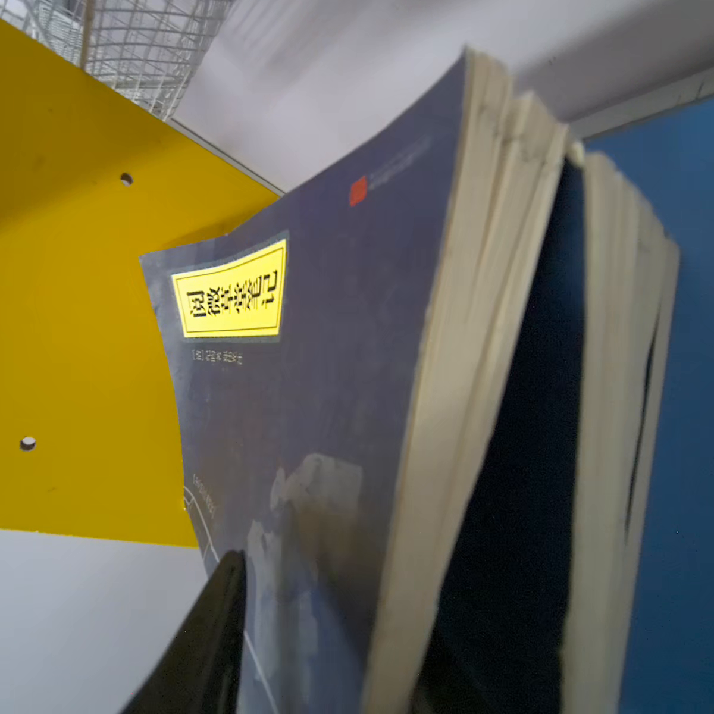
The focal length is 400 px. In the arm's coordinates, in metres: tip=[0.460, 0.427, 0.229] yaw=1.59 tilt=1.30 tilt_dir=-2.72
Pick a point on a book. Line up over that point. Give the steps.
Book: at (416, 335)
Going straight down, the gripper lands at: (477, 590)
Error right in the picture: about 0.054 m (as if seen from straight overhead; perspective puts the point's pixel left of the landing spot)
Error up in the picture: about 0.026 m
Picture right, in the arm's axes = (cos(yaw), sin(yaw)) = (cos(1.59), sin(1.59)) = (-0.019, 1.000)
Picture up, in the arm's axes = (-sin(yaw), cos(yaw)) = (-1.000, -0.019)
Move = error right * picture right + error up * picture up = 0.054 * (-0.019, 1.000) + 0.026 * (-1.000, -0.019) = (-0.027, 0.054) m
New position = tip + move = (0.460, 0.427) + (-0.027, 0.054) = (0.433, 0.481) m
Distance to move = sqrt((-0.027)^2 + 0.054^2) = 0.060 m
Lined up to begin with (within 0.02 m)? 0.060 >= 0.02, so no
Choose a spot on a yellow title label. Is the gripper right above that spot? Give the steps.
Yellow title label: at (230, 296)
Going straight down, the gripper lands at: (477, 590)
Error right in the picture: about -0.030 m
Error up in the picture: about 0.097 m
Picture right, in the arm's axes = (cos(yaw), sin(yaw)) = (cos(1.59), sin(1.59)) = (-0.019, 1.000)
Picture up, in the arm's axes = (-sin(yaw), cos(yaw)) = (-1.000, -0.019)
Move = error right * picture right + error up * picture up = -0.030 * (-0.019, 1.000) + 0.097 * (-1.000, -0.019) = (-0.096, -0.032) m
New position = tip + move = (0.460, 0.427) + (-0.096, -0.032) = (0.364, 0.395) m
Distance to move = sqrt((-0.096)^2 + (-0.032)^2) = 0.101 m
Lined up (within 0.02 m)? 0.101 >= 0.02, so no
